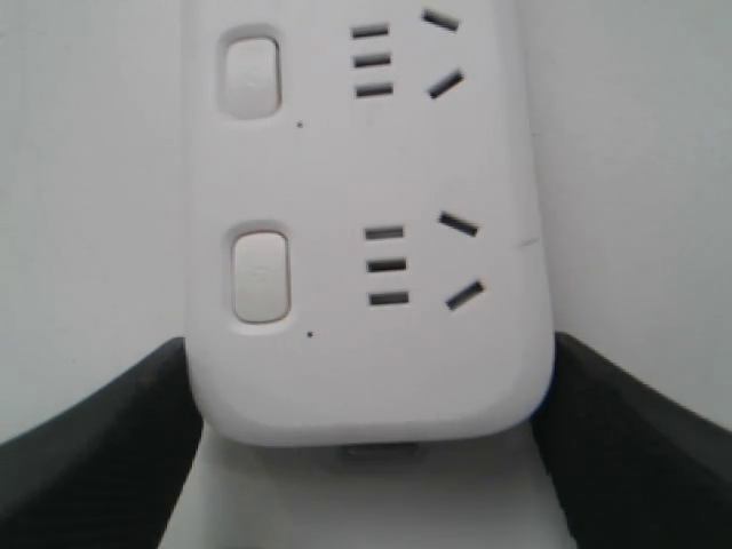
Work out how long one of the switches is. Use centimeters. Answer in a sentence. From one end to the other, one of the switches is roughly 1.7 centimetres.
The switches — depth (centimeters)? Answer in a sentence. The distance from the camera to the switches is 10.6 centimetres.
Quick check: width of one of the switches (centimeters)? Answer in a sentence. One of the switches is approximately 1.1 centimetres in width.
